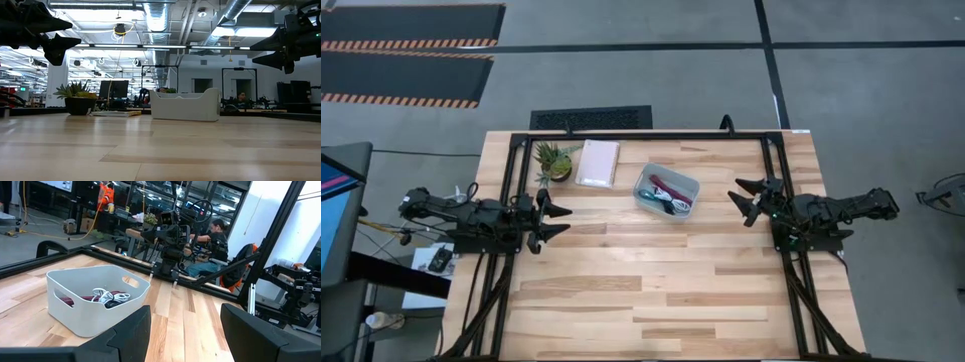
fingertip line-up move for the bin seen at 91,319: left: 15 centimeters and down: 11 centimeters
